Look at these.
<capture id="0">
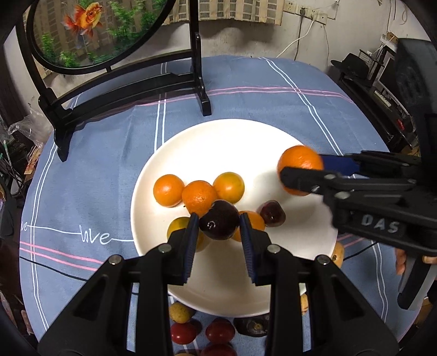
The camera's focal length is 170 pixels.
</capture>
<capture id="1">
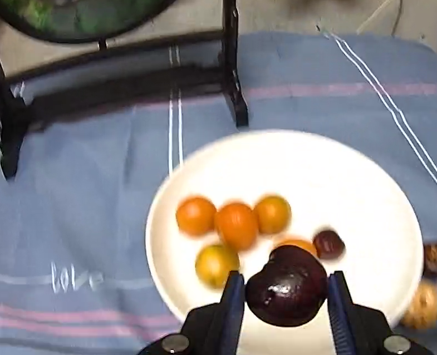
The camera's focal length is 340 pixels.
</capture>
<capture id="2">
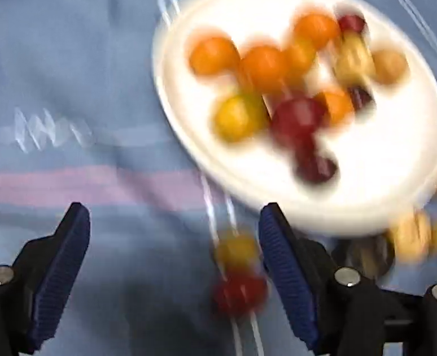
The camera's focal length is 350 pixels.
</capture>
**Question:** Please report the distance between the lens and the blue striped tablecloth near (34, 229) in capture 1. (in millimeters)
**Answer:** Estimated at 349 millimeters.

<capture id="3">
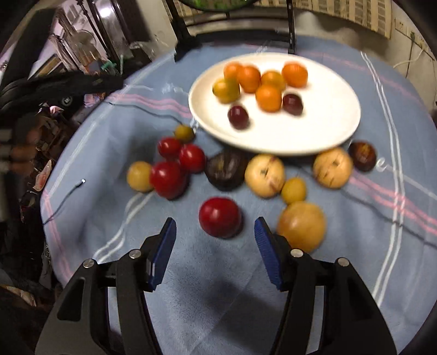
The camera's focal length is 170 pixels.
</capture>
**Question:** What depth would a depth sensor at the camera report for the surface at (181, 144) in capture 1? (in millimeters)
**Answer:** Estimated at 435 millimeters.

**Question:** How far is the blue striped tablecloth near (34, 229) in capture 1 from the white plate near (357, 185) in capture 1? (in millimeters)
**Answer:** roughly 365 millimeters

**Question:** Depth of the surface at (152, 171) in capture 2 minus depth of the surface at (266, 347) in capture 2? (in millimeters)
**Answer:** Estimated 39 millimeters.

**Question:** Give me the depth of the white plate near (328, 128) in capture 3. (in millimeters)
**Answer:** 174 millimeters, roughly.

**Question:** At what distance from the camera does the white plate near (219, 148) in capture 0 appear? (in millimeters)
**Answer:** Looks like 244 millimeters.

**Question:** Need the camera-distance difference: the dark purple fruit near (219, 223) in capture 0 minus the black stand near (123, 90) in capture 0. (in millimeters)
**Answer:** Around -158 millimeters, I think.

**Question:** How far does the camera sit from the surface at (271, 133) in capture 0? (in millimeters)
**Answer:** Somewhere near 239 millimeters.

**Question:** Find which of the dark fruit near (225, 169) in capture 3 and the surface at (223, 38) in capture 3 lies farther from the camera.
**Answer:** The more distant is the surface at (223, 38) in capture 3.

